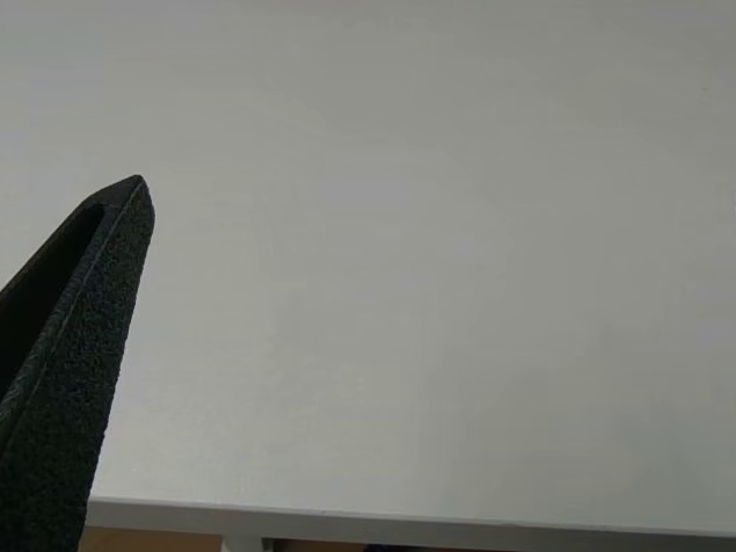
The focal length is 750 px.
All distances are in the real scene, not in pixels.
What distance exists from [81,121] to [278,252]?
0.128 m

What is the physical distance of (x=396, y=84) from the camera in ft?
1.215

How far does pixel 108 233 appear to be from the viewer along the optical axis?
10.5 centimetres

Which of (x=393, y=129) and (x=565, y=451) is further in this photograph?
(x=393, y=129)

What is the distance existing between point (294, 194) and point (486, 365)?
112mm

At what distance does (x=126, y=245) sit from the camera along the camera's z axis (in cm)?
11.2

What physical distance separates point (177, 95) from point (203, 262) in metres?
0.113

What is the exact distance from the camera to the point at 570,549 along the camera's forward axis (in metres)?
0.231

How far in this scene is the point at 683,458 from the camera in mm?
238

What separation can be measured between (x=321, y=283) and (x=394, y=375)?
0.159ft

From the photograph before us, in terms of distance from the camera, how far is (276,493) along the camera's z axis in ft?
0.756

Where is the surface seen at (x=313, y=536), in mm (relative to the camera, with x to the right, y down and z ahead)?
(-16, 79, 235)

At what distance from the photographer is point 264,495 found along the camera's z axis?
230mm

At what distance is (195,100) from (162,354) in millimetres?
149

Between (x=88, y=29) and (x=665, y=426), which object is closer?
(x=665, y=426)

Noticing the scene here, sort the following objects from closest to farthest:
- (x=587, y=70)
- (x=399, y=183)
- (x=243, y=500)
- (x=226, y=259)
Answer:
(x=243, y=500)
(x=226, y=259)
(x=399, y=183)
(x=587, y=70)

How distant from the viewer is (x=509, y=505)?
0.748 feet

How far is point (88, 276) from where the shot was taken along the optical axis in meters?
0.098

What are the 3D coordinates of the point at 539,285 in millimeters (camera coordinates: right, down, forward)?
(66, 3, 284)

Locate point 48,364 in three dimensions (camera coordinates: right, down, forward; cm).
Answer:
(-3.6, 1.0, 8.6)

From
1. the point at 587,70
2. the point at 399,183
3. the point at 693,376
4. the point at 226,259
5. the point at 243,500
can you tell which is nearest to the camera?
the point at 243,500

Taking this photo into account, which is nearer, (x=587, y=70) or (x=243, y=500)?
(x=243, y=500)

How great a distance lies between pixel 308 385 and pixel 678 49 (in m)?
0.289
